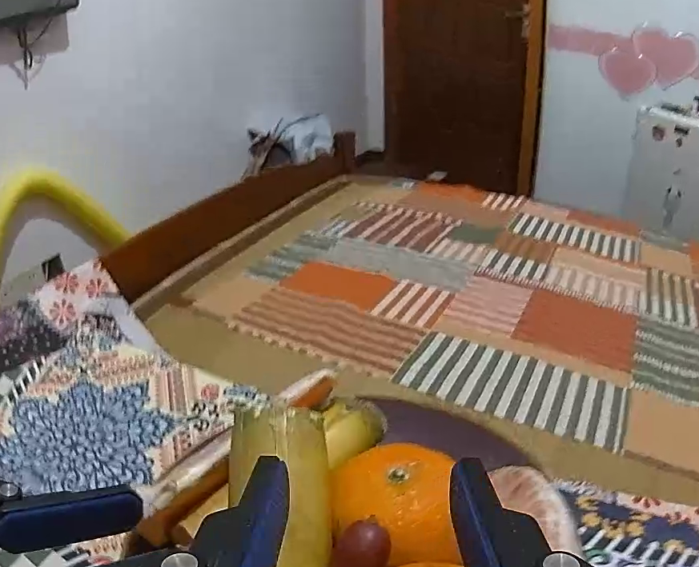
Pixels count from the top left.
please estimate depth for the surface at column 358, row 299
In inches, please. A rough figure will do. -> 31 inches
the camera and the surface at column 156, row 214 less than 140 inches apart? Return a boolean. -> true
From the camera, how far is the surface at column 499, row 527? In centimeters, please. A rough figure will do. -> 8 centimeters
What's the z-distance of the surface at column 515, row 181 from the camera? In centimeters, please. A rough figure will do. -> 252 centimeters
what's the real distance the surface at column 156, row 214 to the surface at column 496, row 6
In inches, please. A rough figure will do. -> 76 inches
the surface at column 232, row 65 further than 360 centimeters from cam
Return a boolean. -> false
